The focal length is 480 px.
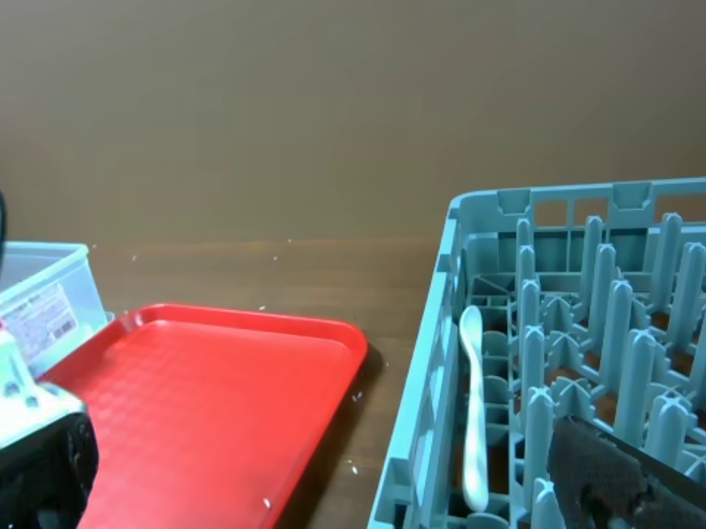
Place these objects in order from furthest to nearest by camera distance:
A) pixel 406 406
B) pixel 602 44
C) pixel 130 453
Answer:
pixel 602 44 > pixel 130 453 > pixel 406 406

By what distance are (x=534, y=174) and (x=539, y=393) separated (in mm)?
398

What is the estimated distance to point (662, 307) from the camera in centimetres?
39.7

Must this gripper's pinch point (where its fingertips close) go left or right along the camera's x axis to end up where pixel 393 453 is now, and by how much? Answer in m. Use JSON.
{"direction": "right", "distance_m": 0.022}

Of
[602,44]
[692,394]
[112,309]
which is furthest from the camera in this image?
[112,309]

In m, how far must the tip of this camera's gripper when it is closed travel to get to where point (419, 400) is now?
0.131

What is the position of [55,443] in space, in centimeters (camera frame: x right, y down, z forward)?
(-5.1, 3.1, 7.8)

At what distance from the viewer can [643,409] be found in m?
0.266

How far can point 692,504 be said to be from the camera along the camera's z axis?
0.211 ft

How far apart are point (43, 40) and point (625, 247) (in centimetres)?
76.7

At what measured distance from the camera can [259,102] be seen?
604 mm

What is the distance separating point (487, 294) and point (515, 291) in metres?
0.024

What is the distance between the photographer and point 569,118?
0.528 meters

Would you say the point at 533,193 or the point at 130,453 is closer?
the point at 130,453

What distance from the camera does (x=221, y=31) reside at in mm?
575

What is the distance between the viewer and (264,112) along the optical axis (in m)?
0.609

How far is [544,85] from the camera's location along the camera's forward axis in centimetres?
52.0

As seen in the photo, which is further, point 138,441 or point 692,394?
point 138,441

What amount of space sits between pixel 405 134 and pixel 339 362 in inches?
11.91

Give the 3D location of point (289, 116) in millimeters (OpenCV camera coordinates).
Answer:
(-82, -189, 604)

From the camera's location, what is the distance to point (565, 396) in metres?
0.297

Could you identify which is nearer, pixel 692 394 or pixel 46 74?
pixel 692 394

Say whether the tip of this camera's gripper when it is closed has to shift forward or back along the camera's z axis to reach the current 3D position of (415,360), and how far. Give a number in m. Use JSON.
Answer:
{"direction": "forward", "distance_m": 0.149}

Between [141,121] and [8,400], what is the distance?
0.543 m

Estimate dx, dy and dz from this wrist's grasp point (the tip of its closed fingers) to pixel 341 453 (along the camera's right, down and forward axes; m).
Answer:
(-0.002, 0.095, 0.232)

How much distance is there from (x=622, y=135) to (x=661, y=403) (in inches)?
15.86

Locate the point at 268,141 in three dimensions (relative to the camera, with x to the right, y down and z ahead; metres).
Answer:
(-0.113, -0.163, 0.627)
